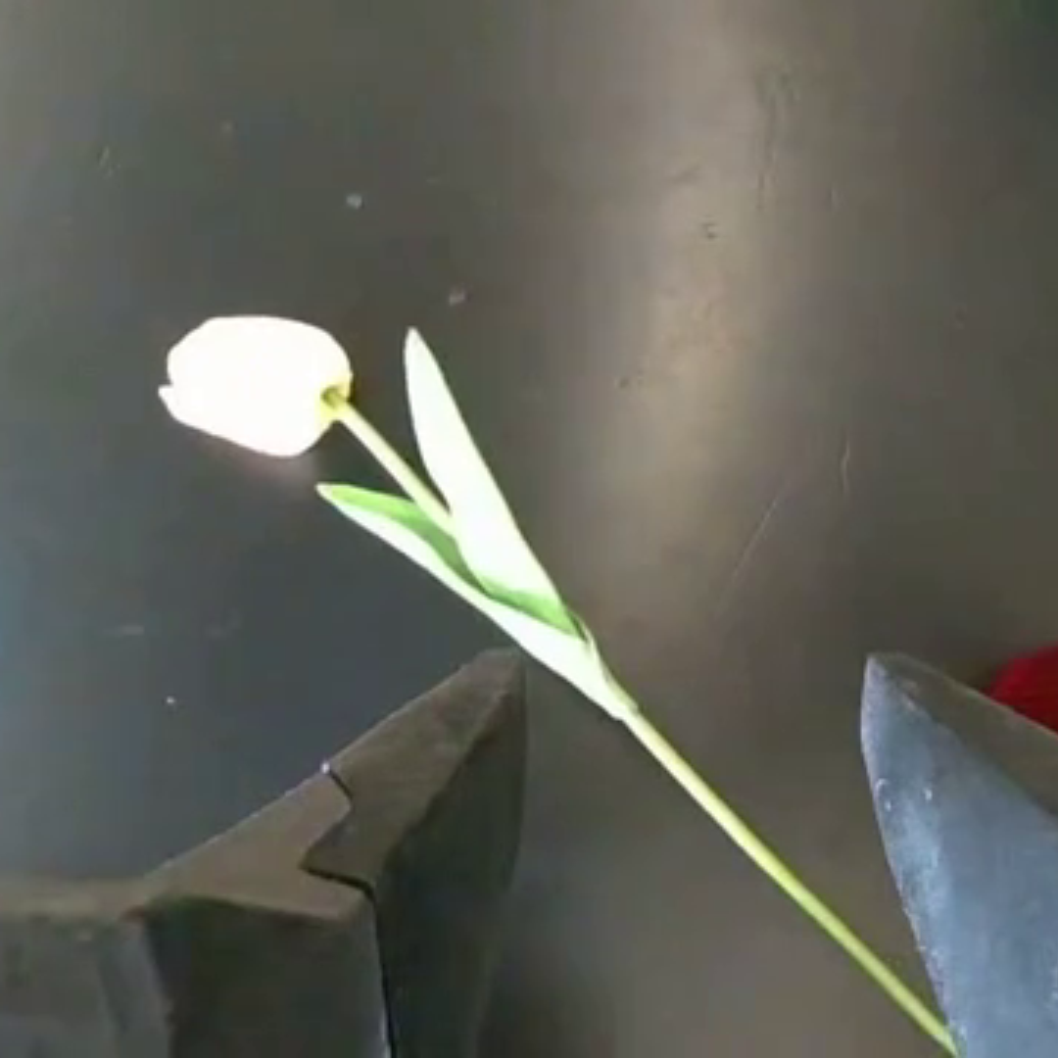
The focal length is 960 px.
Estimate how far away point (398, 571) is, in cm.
26.8
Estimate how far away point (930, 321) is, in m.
0.289
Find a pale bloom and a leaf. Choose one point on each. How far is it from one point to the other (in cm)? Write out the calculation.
Pale bloom: pixel (257, 365), depth ≈ 25.7 cm
Leaf: pixel (492, 545), depth ≈ 25.4 cm
Offset across the image ≈ 8.0 cm
Depth offset = 25.7 - 25.4 = 0.3 cm
Total distance = √(offset across the image² + depth offset²) = √(8.0² + 0.3²) = 8.0 cm
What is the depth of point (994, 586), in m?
0.275
